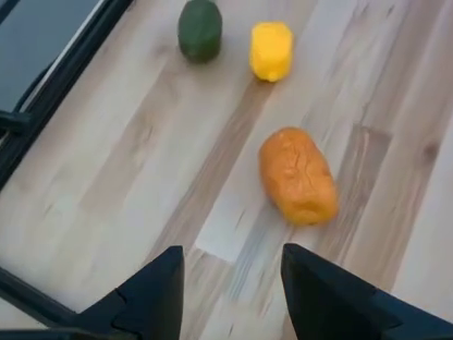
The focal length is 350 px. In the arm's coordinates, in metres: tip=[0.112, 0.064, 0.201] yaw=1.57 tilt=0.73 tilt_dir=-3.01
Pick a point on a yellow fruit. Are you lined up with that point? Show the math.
Yellow fruit: pixel (272, 34)
Spot straight below the gripper: (242, 311)
Gap right in the picture ≈ 0.044 m
Gap up in the picture ≈ 0.268 m
Picture right, in the arm's axes = (cos(yaw), sin(yaw)) = (cos(1.57), sin(1.57)) = (0.001, 1.000)
Picture up, in the arm's axes = (-sin(yaw), cos(yaw)) = (-1.000, 0.001)
Move = gap right · picture right + gap up · picture up = 0.044 · (0.001, 1.000) + 0.268 · (-1.000, 0.001) = (-0.268, 0.044) m
Target = tip + move = (0.112, 0.064) + (-0.268, 0.044) = (-0.156, 0.108) m
Distance to move = √((-0.268)² + 0.044²) = 0.272 m
Lined up (within 0.02 m)? 0.272 ≥ 0.02, so no
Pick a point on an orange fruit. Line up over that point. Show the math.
Orange fruit: pixel (294, 168)
Spot straight below the gripper: (242, 311)
Gap right in the picture ≈ 0.050 m
Gap up in the picture ≈ 0.112 m
Picture right, in the arm's axes = (cos(yaw), sin(yaw)) = (cos(1.57), sin(1.57)) = (0.001, 1.000)
Picture up, in the arm's axes = (-sin(yaw), cos(yaw)) = (-1.000, 0.001)
Move = gap right · picture right + gap up · picture up = 0.050 · (0.001, 1.000) + 0.112 · (-1.000, 0.001) = (-0.112, 0.050) m
Target = tip + move = (0.112, 0.064) + (-0.112, 0.050) = (0.000, 0.114) m
Distance to move = √((-0.112)² + 0.050²) = 0.123 m
Lined up to begin with (within 0.02 m)? 0.123 ≥ 0.02, so no
